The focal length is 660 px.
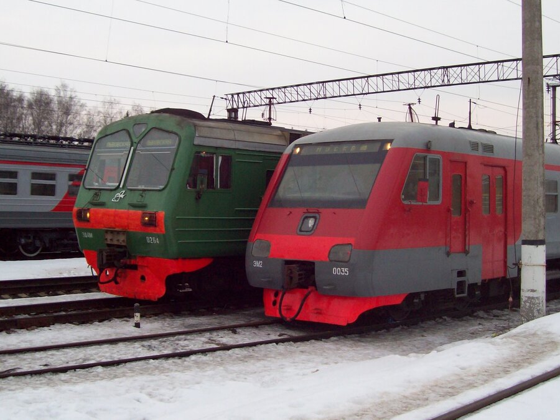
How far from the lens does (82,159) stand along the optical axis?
20.8 meters

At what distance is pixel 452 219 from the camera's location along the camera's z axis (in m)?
9.94

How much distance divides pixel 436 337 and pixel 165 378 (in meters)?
4.47

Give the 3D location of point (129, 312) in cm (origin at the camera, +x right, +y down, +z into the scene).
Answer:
(-244, 167, 1069)

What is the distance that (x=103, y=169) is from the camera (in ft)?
38.6

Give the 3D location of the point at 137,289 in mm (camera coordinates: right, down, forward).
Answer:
(-2390, 1333, 11011)

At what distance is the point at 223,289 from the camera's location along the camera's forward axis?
38.7 feet

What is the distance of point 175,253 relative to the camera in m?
10.4

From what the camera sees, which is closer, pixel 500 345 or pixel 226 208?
pixel 500 345

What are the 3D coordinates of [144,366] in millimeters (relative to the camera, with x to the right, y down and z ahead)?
(-1560, 1792, 7546)

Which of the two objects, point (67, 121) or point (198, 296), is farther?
point (67, 121)

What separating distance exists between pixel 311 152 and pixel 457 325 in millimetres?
3696

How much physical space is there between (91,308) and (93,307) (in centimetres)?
5

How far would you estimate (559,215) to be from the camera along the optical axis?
1269 centimetres

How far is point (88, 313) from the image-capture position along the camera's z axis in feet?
33.5

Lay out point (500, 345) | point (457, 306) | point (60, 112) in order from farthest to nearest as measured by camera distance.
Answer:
point (60, 112)
point (457, 306)
point (500, 345)

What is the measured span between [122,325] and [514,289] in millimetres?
7395

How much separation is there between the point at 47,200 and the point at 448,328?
13735 millimetres

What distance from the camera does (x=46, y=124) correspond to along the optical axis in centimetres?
5415

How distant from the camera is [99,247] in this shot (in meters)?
11.5

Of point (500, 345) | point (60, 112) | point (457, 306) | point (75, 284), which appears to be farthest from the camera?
point (60, 112)

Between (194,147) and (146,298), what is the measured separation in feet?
8.54

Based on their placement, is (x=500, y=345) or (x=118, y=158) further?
(x=118, y=158)
